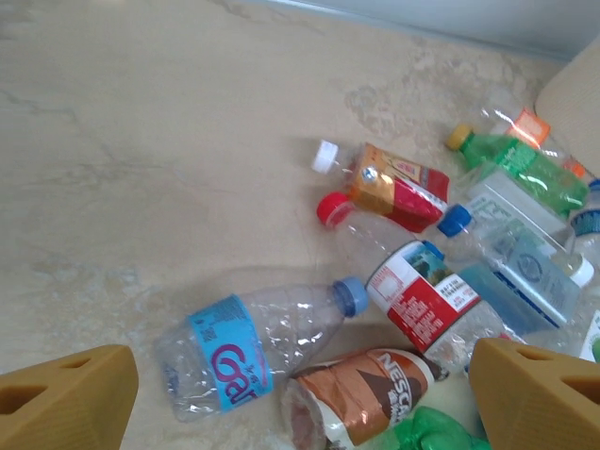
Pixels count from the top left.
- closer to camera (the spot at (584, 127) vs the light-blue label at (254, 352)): light-blue label at (254, 352)
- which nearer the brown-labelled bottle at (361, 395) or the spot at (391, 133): brown-labelled bottle at (361, 395)
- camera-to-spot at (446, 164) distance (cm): 45
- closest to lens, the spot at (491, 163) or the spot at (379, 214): spot at (379, 214)
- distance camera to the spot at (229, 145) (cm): 36
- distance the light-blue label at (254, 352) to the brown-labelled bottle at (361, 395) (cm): 8
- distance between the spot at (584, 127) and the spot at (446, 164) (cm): 23
